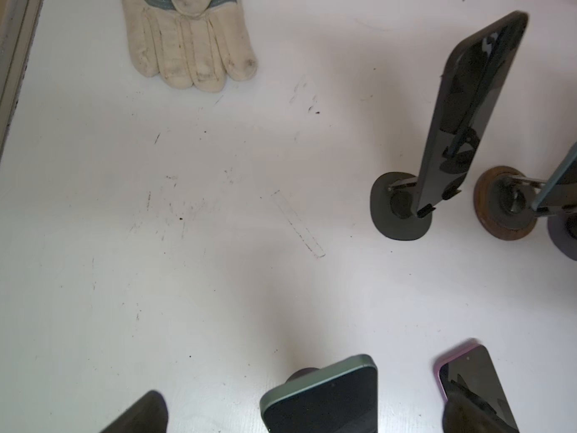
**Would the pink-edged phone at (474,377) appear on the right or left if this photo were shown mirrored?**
left

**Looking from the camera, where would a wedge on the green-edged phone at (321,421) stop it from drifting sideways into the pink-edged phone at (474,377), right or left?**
right

